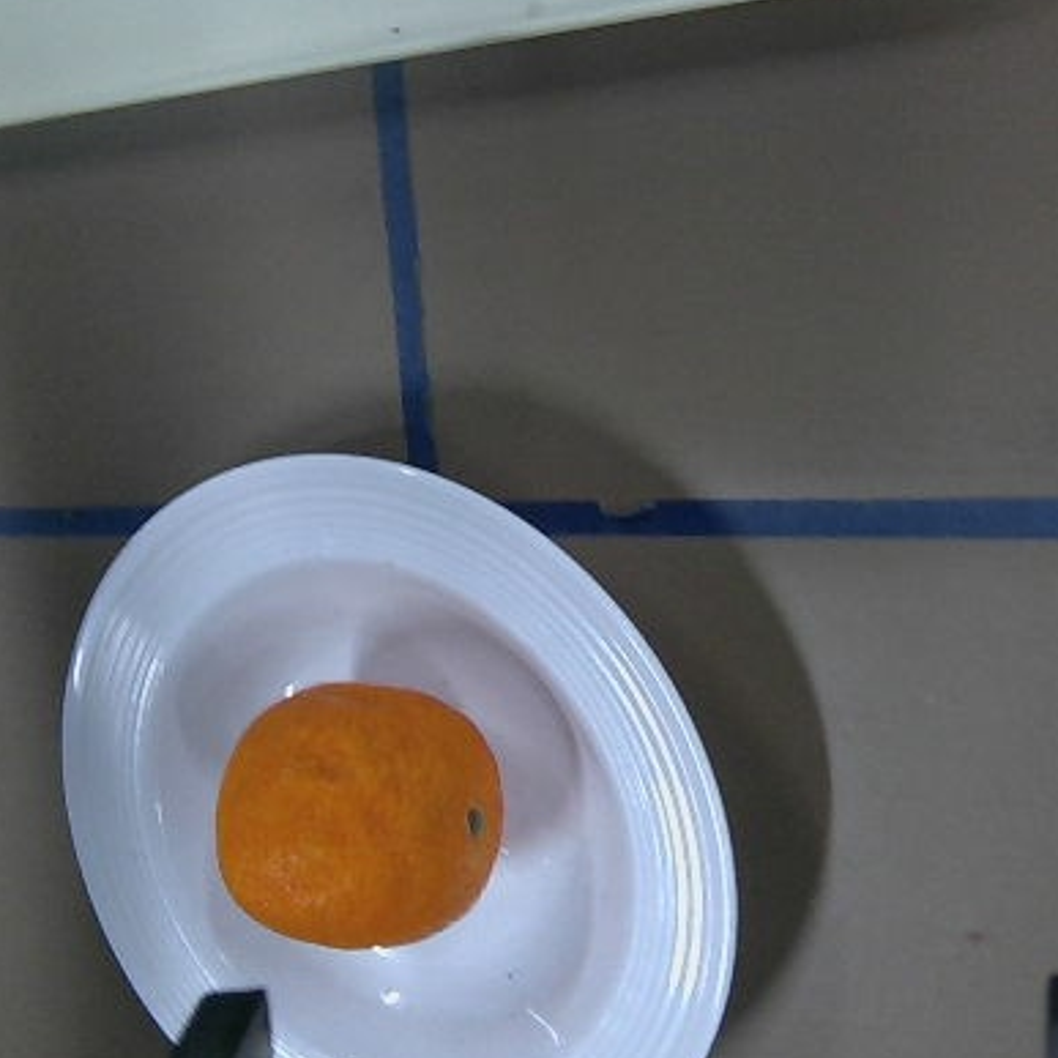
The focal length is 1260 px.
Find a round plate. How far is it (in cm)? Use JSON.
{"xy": [493, 1056], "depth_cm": 37.5}
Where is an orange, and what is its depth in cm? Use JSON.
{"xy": [362, 796], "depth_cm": 31.9}
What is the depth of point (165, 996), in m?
0.409
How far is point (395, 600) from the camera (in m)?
0.357
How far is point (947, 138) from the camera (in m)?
0.293
